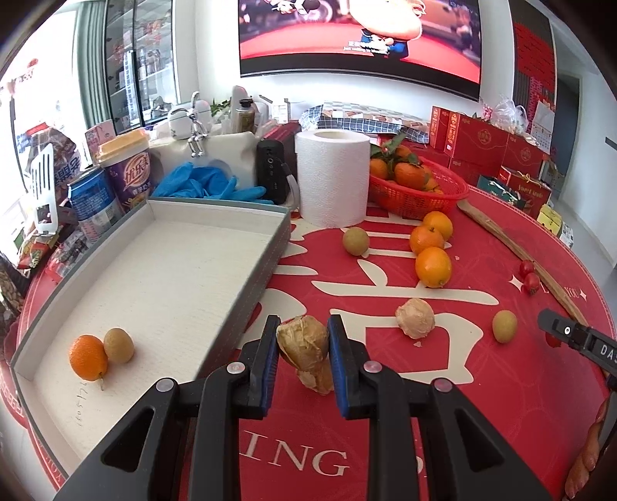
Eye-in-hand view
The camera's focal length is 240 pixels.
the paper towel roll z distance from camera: 22.6 cm
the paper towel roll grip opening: 7.7 cm
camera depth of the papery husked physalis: 9.9 cm
